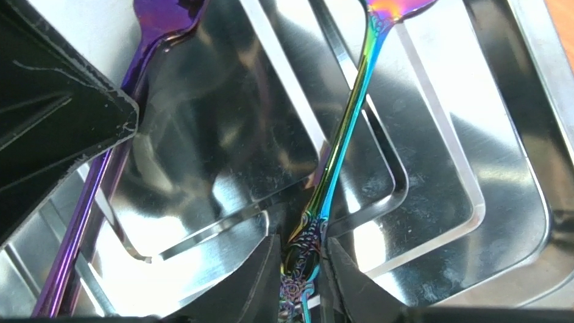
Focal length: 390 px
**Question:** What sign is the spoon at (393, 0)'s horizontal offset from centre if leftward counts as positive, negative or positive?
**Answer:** negative

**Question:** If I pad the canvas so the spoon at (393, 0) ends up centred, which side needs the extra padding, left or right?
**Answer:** right

